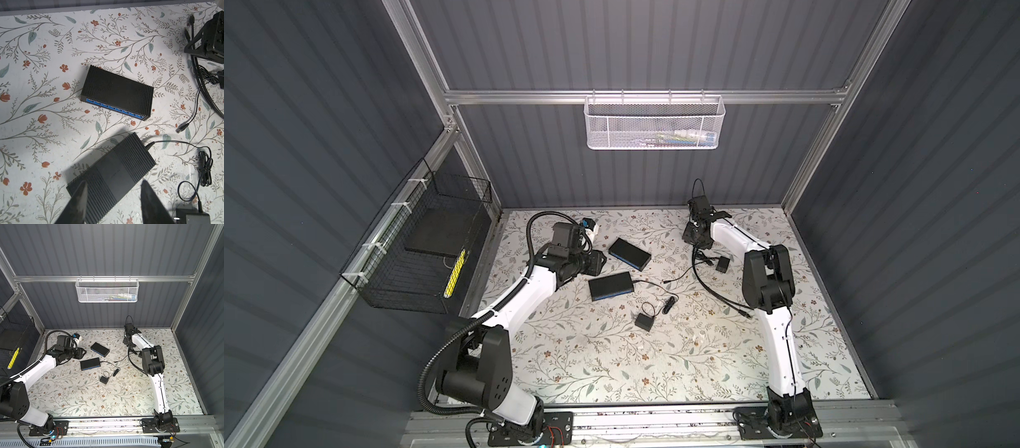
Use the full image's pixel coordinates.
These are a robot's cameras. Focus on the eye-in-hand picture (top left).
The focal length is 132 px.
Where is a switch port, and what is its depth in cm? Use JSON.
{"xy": [108, 107], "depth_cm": 26.1}
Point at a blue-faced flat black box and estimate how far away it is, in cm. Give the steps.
Location: (117, 87)
Endpoints: (84, 82), (152, 104)
Size in pixels = √((152 - 84)² + (104 - 82)²) = 71 px
Physical size ≈ 13.9 cm
Depth = focal length · physical size / size in pixels = 132 · 13.9 / 71 = 25.8 cm
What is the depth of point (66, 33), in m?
0.303
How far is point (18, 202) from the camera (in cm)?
19.6
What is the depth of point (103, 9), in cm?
35.2
